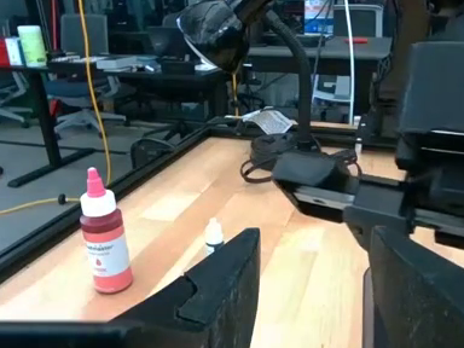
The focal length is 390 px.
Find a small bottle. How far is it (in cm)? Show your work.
Pixel: (102, 226)
Edges: (90, 168), (115, 291)
Apparent size = √((115 − 90)² + (291 − 168)²) = 126 px
Actual size ≈ 11.8 cm
Depth = focal length × actual size ÷ apparent size = 390 × 11.8 ÷ 126 = 36.5 cm
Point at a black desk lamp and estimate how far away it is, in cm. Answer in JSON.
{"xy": [216, 21], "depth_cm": 61.0}
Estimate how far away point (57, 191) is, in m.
2.50
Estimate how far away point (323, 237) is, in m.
0.47
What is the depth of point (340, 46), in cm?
111.5
